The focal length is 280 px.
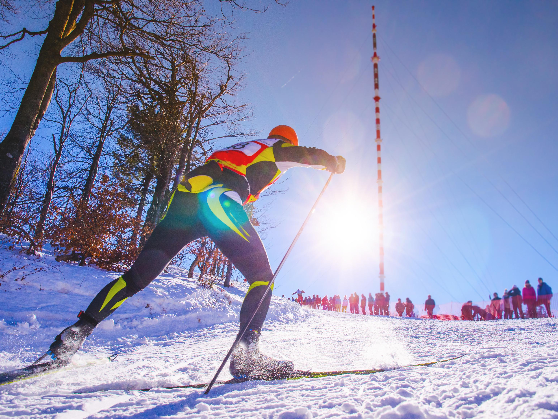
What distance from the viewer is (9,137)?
5131 millimetres

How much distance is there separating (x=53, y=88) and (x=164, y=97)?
4.23 m

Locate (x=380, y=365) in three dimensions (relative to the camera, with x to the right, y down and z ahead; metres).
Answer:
(0.63, 0.96, 1.71)

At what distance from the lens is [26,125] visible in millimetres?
5264

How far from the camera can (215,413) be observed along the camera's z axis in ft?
3.25

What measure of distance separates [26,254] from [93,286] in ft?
4.61

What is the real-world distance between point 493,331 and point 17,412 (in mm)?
4793

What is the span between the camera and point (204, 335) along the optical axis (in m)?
3.95

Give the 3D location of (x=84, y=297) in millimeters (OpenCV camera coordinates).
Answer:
(-2896, 1305, 4213)

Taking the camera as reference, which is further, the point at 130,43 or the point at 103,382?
the point at 130,43

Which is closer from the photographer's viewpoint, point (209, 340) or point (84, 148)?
point (209, 340)

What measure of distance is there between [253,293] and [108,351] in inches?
76.0

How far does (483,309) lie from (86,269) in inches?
539

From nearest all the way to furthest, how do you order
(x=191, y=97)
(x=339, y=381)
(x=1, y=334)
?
(x=339, y=381) → (x=1, y=334) → (x=191, y=97)

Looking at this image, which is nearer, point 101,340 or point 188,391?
point 188,391

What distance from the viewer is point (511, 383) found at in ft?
3.50

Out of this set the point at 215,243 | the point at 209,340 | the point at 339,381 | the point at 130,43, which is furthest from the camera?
the point at 130,43

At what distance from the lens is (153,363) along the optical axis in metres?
2.06

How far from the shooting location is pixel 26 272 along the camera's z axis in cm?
410

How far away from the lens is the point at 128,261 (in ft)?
22.9

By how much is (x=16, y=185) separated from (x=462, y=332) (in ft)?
32.5

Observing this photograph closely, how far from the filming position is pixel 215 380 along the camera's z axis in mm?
1506

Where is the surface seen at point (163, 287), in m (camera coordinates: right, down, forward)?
(-2.34, 1.58, 5.74)
